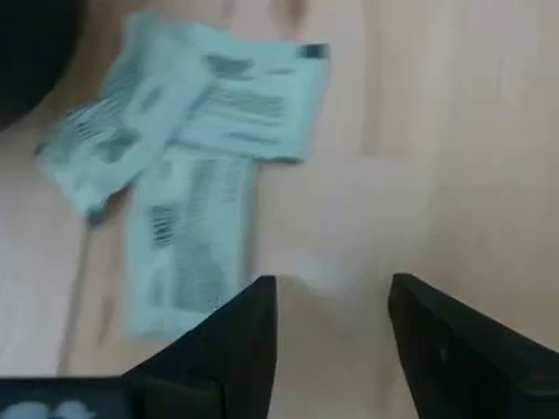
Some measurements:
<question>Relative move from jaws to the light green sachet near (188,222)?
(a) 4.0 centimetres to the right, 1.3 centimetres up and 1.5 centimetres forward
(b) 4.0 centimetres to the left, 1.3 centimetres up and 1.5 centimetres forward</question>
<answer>(b)</answer>
